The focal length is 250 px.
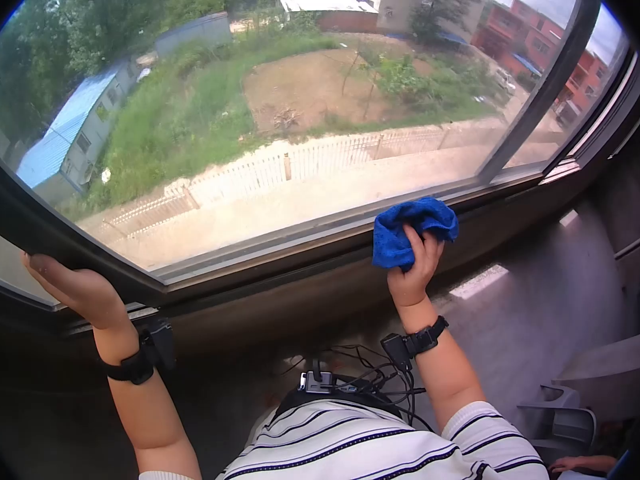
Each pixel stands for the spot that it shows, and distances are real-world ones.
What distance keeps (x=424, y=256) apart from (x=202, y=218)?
1.307ft

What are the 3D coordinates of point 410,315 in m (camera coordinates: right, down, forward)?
(0.145, 0.119, 0.363)

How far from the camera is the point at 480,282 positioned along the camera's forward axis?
1536 mm

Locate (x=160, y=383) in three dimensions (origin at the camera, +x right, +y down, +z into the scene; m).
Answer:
(-0.202, 0.183, 0.225)

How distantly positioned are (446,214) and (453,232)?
0.317ft

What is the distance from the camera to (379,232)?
1.047 feet

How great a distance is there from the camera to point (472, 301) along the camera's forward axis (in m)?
1.472

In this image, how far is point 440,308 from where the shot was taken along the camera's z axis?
147.9 centimetres

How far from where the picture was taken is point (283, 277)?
38.0 cm

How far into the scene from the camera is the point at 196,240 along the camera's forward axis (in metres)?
0.404

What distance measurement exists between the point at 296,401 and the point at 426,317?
11.46 inches

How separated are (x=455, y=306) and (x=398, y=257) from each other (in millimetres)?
1490

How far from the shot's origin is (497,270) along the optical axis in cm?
161.2

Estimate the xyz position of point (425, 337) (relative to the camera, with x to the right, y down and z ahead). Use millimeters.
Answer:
(166, 152, 340)

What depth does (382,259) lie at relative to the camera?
12.55 inches

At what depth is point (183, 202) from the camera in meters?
5.258
